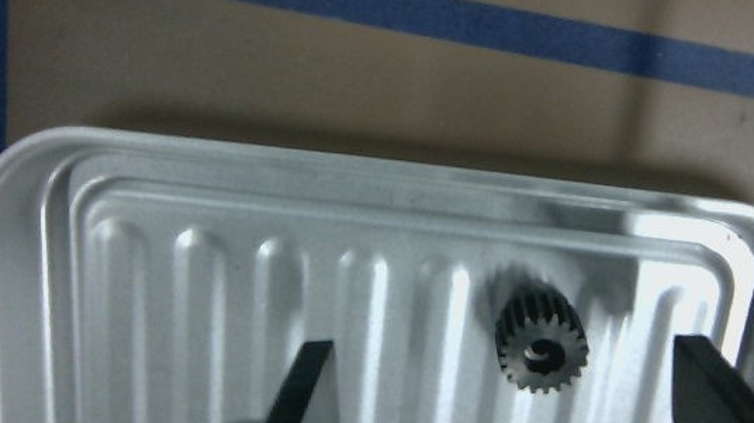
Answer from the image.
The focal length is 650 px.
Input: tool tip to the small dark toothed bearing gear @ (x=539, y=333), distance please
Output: Estimated at 14 millimeters.
